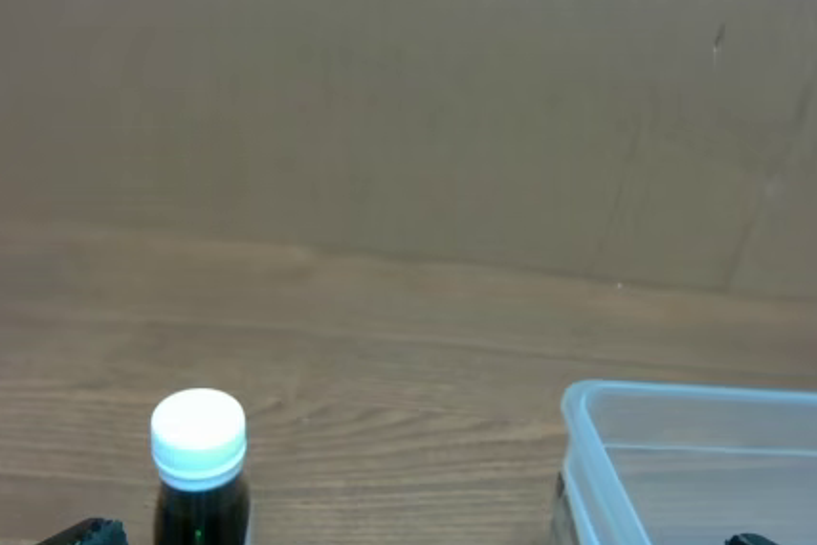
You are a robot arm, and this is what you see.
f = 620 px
> What distance is the white cap @ [199, 414] from the camera at in centimeters? Spell it out.
Twenty centimetres.
> Planning a pinch grasp: is the white cap @ [199, 414] narrower than the 5 centimetres finger gap?
Yep.
